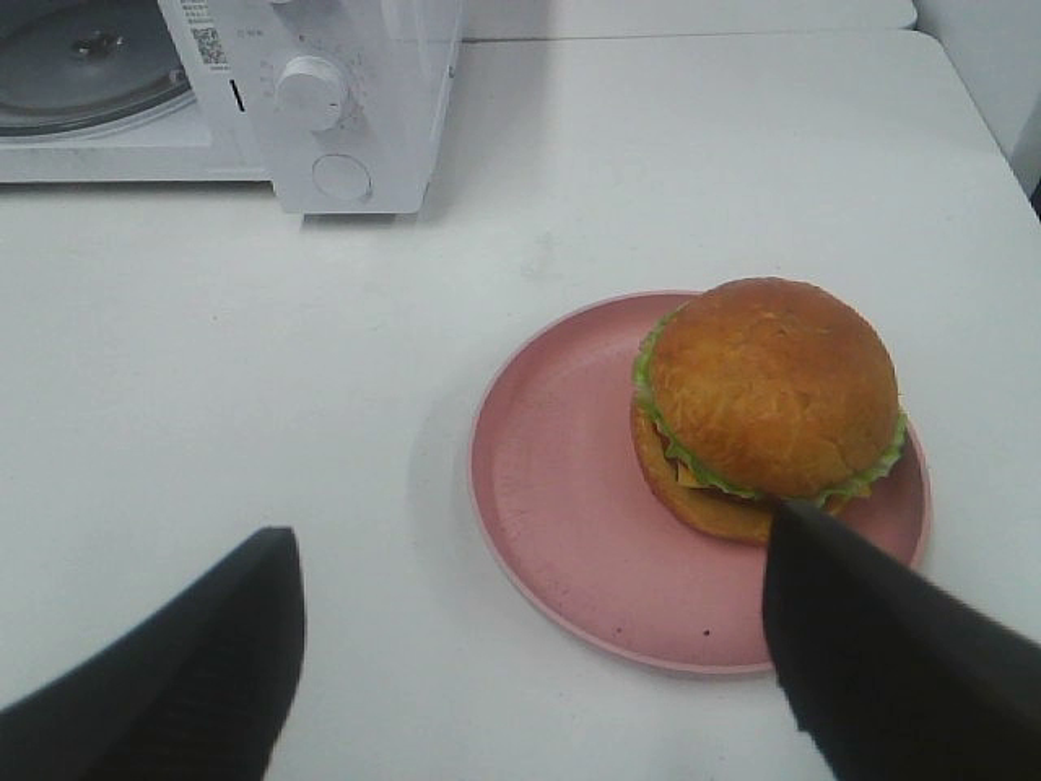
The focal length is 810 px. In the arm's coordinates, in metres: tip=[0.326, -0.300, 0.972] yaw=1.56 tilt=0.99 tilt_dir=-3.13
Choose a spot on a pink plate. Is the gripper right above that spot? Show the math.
Pink plate: at (545, 472)
Going straight down, the gripper lands: below the picture
Gap right in the picture: about 0.012 m
Gap up in the picture: about 0.149 m
Picture right, in the arm's axes = (cos(yaw), sin(yaw)) = (cos(1.56), sin(1.56)) = (0.011, 1.000)
Picture up, in the arm's axes = (-sin(yaw), cos(yaw)) = (-1.000, 0.011)
Move = gap right * picture right + gap up * picture up = 0.012 * (0.011, 1.000) + 0.149 * (-1.000, 0.011) = (-0.149, 0.014) m
Goal = tip + move = (0.326, -0.300) + (-0.149, 0.014) = (0.177, -0.286) m
Length of the move = sqrt((-0.149)^2 + 0.014^2) = 0.150 m
Lined up (within 0.02 m)? 0.150 >= 0.02, so no
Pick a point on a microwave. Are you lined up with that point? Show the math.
Microwave: at (350, 96)
Going straight down, the gripper lands: below the picture
Gap right in the picture: about -0.095 m
Gap up in the picture: about 0.349 m
Picture right, in the arm's axes = (cos(yaw), sin(yaw)) = (cos(1.56), sin(1.56)) = (0.011, 1.000)
Picture up, in the arm's axes = (-sin(yaw), cos(yaw)) = (-1.000, 0.011)
Move = gap right * picture right + gap up * picture up = -0.095 * (0.011, 1.000) + 0.349 * (-1.000, 0.011) = (-0.350, -0.091) m
Goal = tip + move = (0.326, -0.300) + (-0.350, -0.091) = (-0.024, -0.391) m
Length of the move = sqrt((-0.350)^2 + (-0.091)^2) = 0.362 m
Lined up (within 0.02 m)? 0.362 >= 0.02, so no
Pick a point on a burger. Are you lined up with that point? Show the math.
Burger: at (765, 401)
Going straight down, the gripper lands: below the picture
Gap right in the picture: about 0.098 m
Gap up in the picture: about 0.129 m
Picture right, in the arm's axes = (cos(yaw), sin(yaw)) = (cos(1.56), sin(1.56)) = (0.011, 1.000)
Picture up, in the arm's axes = (-sin(yaw), cos(yaw)) = (-1.000, 0.011)
Move = gap right * picture right + gap up * picture up = 0.098 * (0.011, 1.000) + 0.129 * (-1.000, 0.011) = (-0.128, 0.099) m
Goal = tip + move = (0.326, -0.300) + (-0.128, 0.099) = (0.198, -0.201) m
Length of the move = sqrt((-0.128)^2 + 0.099^2) = 0.162 m
Lined up (within 0.02 m)? 0.162 >= 0.02, so no
